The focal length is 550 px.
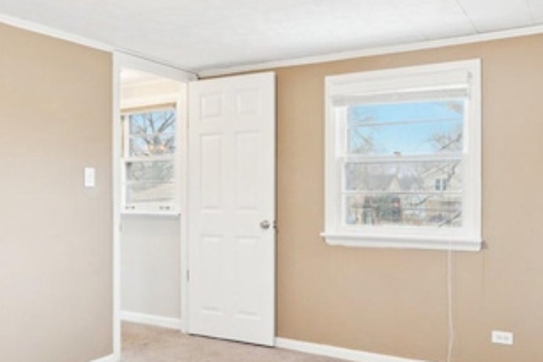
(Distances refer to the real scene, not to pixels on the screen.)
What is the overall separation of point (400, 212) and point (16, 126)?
2.73 metres

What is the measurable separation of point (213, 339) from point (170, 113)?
85.4 inches

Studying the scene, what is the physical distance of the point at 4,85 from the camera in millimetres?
3418

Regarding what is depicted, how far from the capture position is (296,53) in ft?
14.3

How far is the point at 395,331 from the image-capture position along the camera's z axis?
13.4 feet

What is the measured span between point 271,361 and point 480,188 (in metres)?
2.00

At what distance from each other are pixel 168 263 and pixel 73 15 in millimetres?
2570

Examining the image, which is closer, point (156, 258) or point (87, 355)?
point (87, 355)

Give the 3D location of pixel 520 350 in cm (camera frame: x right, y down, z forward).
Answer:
(166, 113, 366)

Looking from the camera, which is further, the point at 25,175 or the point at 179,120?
the point at 179,120

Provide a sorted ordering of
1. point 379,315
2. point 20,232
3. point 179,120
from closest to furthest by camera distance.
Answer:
point 20,232 < point 379,315 < point 179,120

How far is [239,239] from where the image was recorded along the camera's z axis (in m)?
4.67

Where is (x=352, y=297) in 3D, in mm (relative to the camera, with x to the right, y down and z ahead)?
(628, 907, 4254)

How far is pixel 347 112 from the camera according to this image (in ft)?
14.4

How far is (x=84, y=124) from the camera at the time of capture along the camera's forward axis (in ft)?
12.9

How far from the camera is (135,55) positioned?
4.35 metres

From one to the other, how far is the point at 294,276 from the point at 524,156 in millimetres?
1960

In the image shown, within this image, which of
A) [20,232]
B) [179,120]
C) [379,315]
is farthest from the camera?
[179,120]

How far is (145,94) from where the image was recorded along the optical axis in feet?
17.8

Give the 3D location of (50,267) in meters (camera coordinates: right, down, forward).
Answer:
(-1.48, 0.58, 3.67)

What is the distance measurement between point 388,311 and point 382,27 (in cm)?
204

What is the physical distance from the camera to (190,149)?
4908mm
